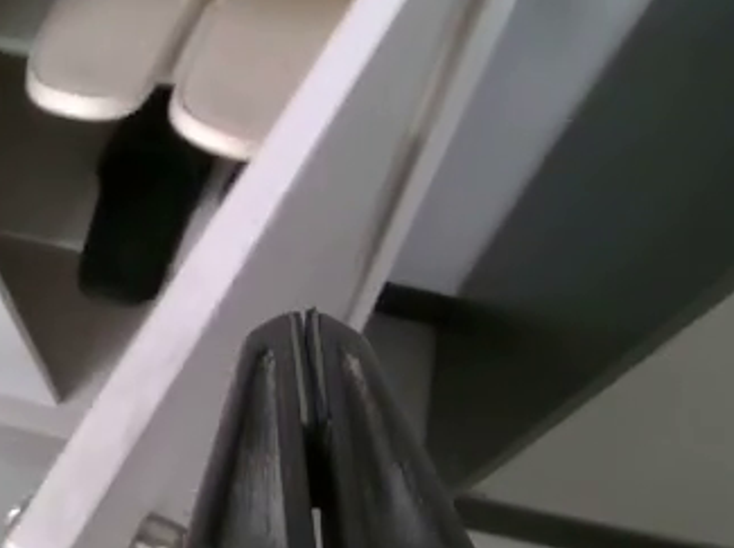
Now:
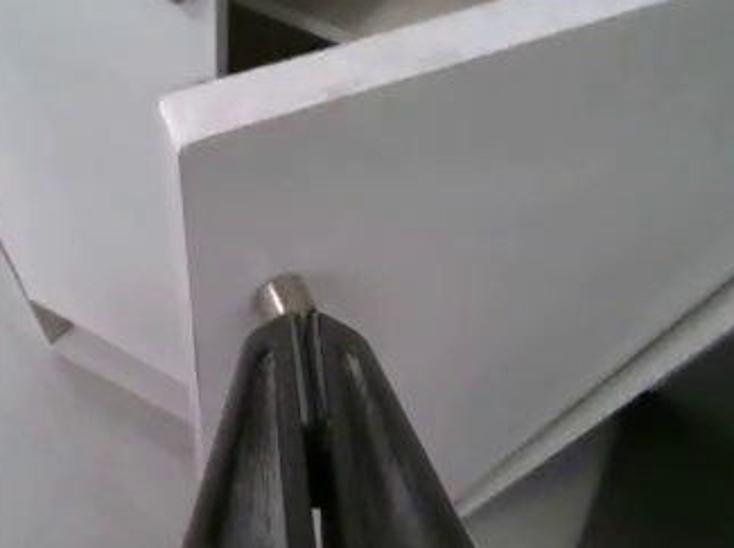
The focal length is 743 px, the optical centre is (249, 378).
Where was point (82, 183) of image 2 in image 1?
out of view
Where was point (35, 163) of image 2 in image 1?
out of view
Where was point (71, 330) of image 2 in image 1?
out of view
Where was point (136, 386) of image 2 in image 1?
out of view
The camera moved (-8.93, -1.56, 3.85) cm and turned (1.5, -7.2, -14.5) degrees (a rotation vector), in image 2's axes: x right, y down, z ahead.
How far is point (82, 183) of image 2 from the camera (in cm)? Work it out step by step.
Match in image 1: out of view, so can't triangulate
Depth ~ 59.2 cm
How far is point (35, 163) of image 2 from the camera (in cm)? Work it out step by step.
Match in image 1: out of view, so can't triangulate
Depth ~ 60.3 cm
